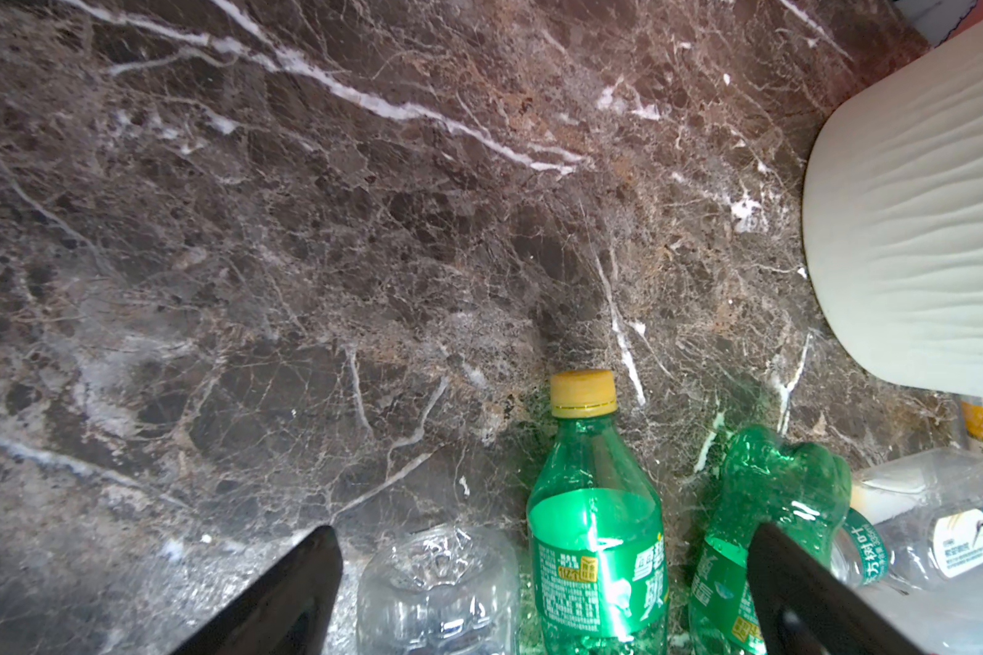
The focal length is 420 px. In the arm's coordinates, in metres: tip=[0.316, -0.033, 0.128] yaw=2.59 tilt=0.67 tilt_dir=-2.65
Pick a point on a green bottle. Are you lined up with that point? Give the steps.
Green bottle: at (591, 529)
Going straight down, the gripper lands at: (448, 446)
Offset right in the picture ≈ 0.048 m
Offset up in the picture ≈ -0.025 m
Picture right, in the arm's axes = (cos(yaw), sin(yaw)) = (cos(2.59), sin(2.59)) = (-0.852, 0.524)
Picture up, in the arm's axes = (-sin(yaw), cos(yaw)) = (-0.524, -0.852)
Move = offset right · picture right + offset up · picture up = 0.048 · (-0.852, 0.524) + (-0.025) · (-0.524, -0.852) = (-0.028, 0.046) m
New position = tip + move = (0.316, -0.033) + (-0.028, 0.046) = (0.288, 0.013) m
Length of the move = √((-0.028)² + 0.046²) = 0.054 m
Lined up (within 0.02 m)? 0.054 ≥ 0.02, so no
